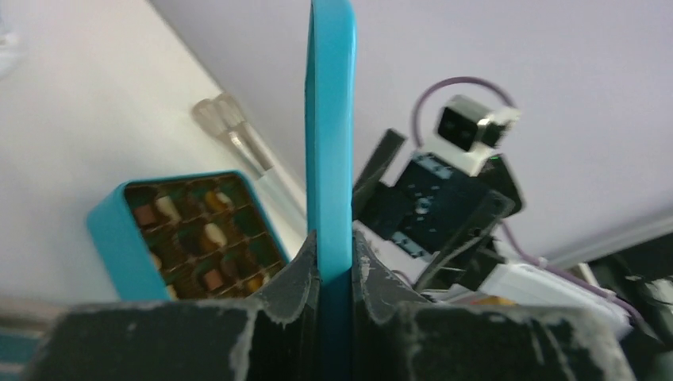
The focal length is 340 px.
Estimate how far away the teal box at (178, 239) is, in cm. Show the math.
Actual size ≈ 19.4 cm
Endpoints: (96, 247), (273, 230)
Size in pixels = √((273 − 96)² + (247 − 230)²) = 178 px
Depth = focal length × actual size ÷ size in pixels = 340 × 19.4 ÷ 178 = 37.1 cm
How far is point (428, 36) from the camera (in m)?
0.61
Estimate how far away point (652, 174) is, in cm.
63.7
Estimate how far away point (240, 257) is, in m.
0.40
